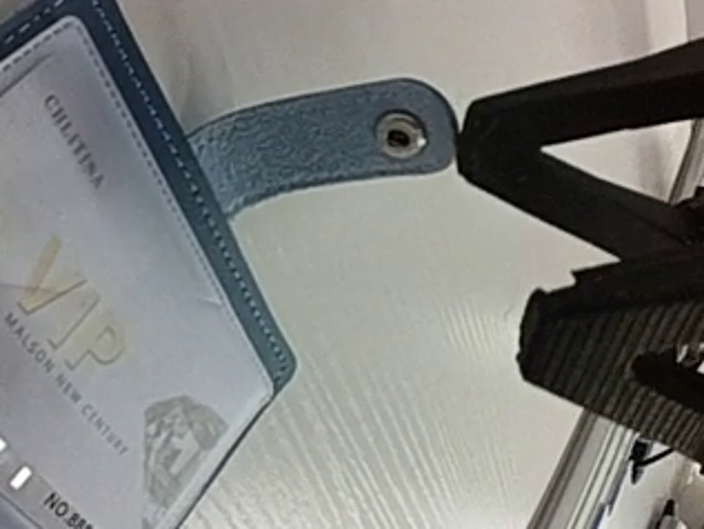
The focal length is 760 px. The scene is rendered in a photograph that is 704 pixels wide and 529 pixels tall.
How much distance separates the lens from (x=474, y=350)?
28.1 centimetres

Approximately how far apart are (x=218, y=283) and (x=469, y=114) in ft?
0.19

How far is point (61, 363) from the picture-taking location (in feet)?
0.39

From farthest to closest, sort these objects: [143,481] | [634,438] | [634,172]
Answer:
[634,438] → [634,172] → [143,481]

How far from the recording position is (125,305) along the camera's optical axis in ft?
0.42

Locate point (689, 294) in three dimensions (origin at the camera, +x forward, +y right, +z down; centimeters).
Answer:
(9.0, 4.3, 0.4)

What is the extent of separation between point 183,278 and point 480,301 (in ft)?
0.53

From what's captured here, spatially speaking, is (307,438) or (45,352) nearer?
(45,352)

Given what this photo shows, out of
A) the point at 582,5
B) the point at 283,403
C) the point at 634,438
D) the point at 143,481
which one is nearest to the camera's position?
the point at 143,481

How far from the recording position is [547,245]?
0.33 m

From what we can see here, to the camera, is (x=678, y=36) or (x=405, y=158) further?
(x=678, y=36)

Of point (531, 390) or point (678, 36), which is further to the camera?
point (678, 36)

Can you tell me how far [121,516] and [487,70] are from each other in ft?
0.62

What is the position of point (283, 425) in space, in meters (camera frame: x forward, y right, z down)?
(0.189, -0.017, 0.041)

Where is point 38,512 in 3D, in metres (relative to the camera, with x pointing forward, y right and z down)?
(0.117, -0.053, 0.042)

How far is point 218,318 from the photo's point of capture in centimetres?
14.9

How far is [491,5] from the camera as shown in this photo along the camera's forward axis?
25.2cm

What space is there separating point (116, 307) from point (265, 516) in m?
0.09

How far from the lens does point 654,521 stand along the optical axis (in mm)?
716

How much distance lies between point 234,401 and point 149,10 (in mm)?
81

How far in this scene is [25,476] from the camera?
0.375ft

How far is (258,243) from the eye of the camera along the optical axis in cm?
17.0
